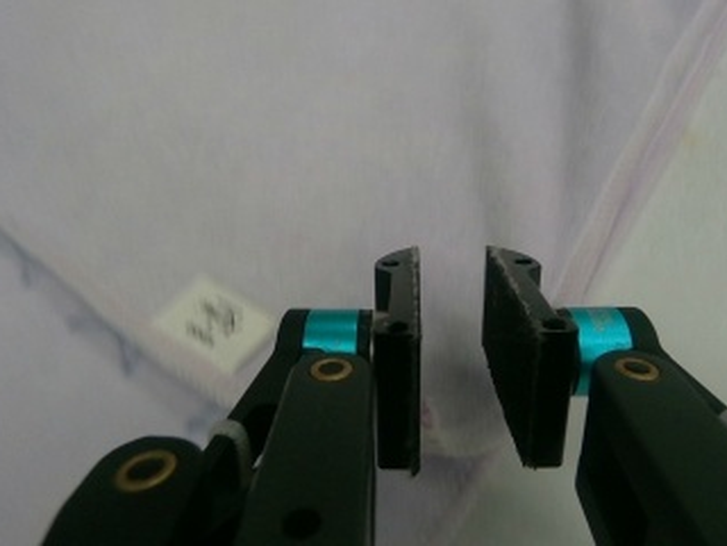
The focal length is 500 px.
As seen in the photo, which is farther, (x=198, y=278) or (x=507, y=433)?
(x=198, y=278)

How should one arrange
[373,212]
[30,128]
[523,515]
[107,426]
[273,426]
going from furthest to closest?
1. [30,128]
2. [373,212]
3. [107,426]
4. [523,515]
5. [273,426]

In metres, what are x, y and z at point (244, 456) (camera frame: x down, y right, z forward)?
(0.024, -0.015, 0.066)

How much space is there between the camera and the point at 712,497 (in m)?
0.045

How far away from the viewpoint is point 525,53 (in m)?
0.178

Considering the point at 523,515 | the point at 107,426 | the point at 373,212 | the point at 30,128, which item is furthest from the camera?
the point at 30,128

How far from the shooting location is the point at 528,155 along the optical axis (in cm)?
15.3

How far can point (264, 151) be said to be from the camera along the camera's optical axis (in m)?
0.175

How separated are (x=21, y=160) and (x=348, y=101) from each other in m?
0.126

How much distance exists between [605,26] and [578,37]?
12mm

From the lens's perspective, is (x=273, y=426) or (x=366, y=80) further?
(x=366, y=80)

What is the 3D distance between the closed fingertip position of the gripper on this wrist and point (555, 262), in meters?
0.041

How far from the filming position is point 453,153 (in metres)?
0.159

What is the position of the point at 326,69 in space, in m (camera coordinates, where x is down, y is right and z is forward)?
(-0.079, -0.014, 0.193)

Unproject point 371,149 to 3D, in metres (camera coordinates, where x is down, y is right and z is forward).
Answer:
(-0.042, 0.003, 0.166)

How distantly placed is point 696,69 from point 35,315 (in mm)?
227

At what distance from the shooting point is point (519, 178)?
0.149 m

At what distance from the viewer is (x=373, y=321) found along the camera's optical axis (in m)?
0.081

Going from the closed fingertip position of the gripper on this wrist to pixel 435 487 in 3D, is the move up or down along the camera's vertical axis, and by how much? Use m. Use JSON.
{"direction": "down", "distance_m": 0.041}

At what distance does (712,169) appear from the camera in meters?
0.138

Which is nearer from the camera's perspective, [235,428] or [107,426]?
[235,428]

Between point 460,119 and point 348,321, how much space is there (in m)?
0.107

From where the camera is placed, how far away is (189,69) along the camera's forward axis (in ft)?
0.681

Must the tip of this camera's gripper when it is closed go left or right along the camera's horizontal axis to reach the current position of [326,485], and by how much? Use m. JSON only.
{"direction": "left", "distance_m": 0.021}

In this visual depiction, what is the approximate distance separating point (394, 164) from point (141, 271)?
8.5cm

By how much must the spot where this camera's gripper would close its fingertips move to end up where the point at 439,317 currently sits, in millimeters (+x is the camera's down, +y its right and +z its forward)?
(5, 3, 18)

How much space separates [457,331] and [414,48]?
120 millimetres
